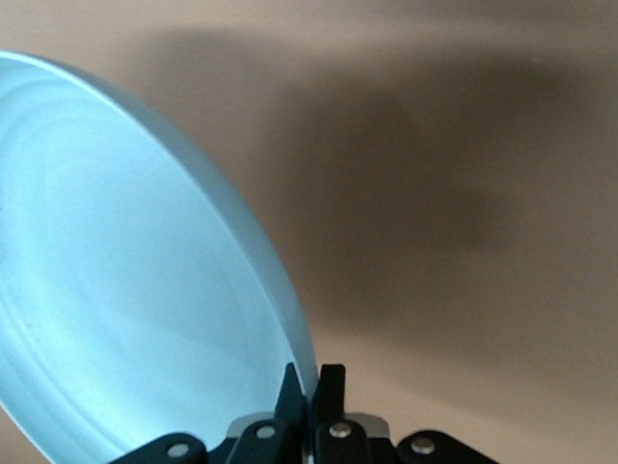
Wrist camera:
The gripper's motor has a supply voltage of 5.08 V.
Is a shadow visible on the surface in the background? Yes, it is.
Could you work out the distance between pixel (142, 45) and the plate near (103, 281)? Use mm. 136 mm
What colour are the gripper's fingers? The gripper's fingers are mostly black.
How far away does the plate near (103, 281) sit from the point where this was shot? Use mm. 220 mm
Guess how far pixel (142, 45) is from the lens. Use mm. 276 mm
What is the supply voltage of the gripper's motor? 5.08 V
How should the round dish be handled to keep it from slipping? Grip it firmly by the rim and move it slowly so it doesn't twist or slip.
